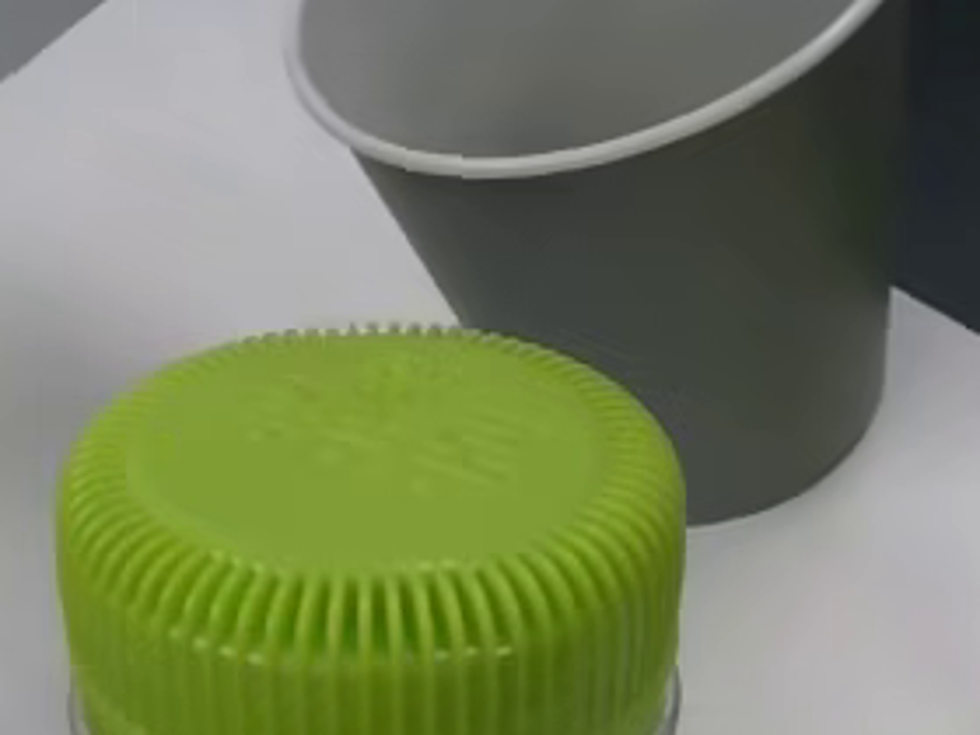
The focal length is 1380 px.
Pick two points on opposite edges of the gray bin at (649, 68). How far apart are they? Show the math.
Real size ≈ 19.7 cm
Edge pixels: (297, 84), (899, 146)
Apparent size = sqrt((899 - 297)^2 + (146 - 84)^2) = 605 px
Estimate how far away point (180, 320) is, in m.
0.769
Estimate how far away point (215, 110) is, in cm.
86.5
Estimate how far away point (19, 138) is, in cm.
93.0
